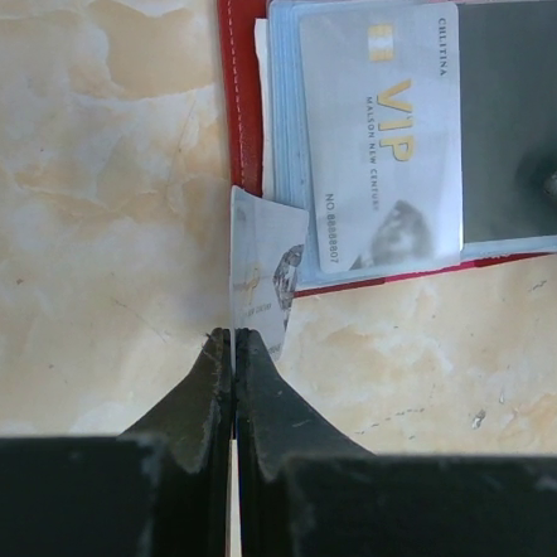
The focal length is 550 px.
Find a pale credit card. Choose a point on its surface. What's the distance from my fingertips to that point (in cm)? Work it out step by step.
Where the fingertips would meet: at (235, 343), depth: about 14.9 cm
Pale credit card: at (381, 52), depth: about 18.0 cm
Ahead = object depth - fingertip depth = 18.0 - 14.9 = 3.1 cm
Right of the fingertips: about 4.8 cm
Down from the fingertips: about -9.2 cm
Total distance = sqrt(ahead^2 + right^2 + down^2) = sqrt(3.1^2 + 4.8^2 + (-9.2)^2) = 10.8 cm
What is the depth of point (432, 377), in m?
0.226
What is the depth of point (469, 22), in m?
0.187
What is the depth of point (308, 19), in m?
0.173
